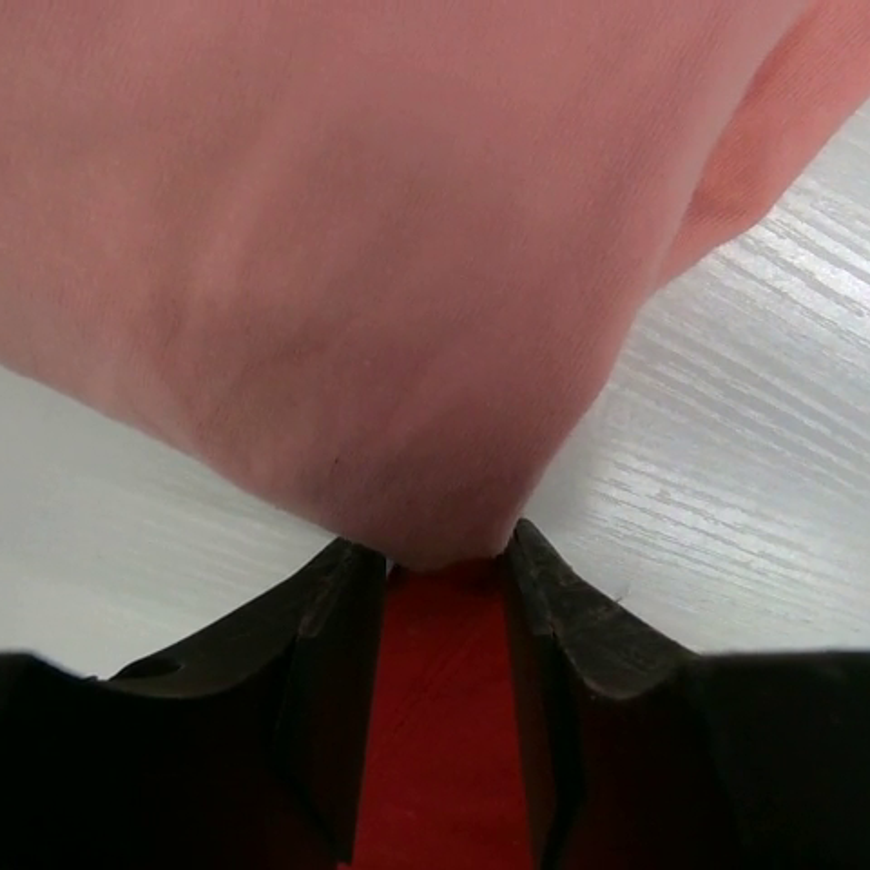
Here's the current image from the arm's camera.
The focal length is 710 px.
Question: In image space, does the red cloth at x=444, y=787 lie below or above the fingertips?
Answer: Below.

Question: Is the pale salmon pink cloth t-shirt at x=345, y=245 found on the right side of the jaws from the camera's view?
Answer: No.

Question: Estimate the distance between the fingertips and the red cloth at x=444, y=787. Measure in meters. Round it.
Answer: 0.08

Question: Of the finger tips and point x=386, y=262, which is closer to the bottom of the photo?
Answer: The finger tips.

